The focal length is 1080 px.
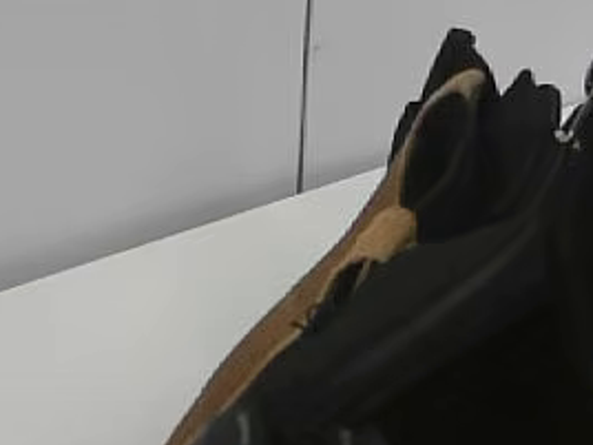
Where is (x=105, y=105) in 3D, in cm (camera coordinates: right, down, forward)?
(-10.2, -6.2, 57.4)

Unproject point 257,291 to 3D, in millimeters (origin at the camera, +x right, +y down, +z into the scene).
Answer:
(-21, 38, 595)

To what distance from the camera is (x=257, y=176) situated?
66.5cm

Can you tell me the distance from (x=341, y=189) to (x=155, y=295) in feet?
0.551

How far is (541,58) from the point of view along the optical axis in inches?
30.72

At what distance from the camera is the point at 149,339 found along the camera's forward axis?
0.553 metres

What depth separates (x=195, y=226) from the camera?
65.3cm

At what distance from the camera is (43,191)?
57.5cm

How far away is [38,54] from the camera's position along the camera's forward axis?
53.6 centimetres

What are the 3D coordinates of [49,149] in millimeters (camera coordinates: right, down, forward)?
(-129, -38, 565)

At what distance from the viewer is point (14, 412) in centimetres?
49.9

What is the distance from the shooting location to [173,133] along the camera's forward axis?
0.610m

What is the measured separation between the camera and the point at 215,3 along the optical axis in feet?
1.920

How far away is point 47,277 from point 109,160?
0.241 feet
